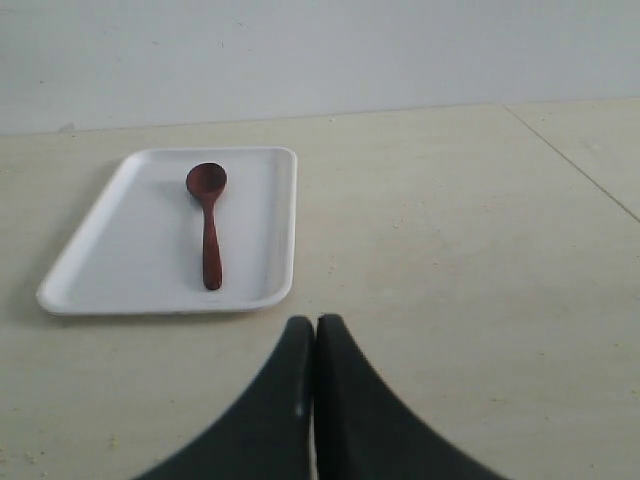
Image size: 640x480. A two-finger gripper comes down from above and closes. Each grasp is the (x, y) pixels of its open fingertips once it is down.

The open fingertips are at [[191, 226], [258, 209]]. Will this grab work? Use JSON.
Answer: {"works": false, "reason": "slips"}

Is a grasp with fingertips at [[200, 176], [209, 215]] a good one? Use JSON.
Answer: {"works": false, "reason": "slips"}

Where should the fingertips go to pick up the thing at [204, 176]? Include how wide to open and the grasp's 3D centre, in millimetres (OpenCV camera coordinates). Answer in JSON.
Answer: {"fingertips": [[174, 195], [233, 198]], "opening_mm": 61, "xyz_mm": [-116, -22, 504]}

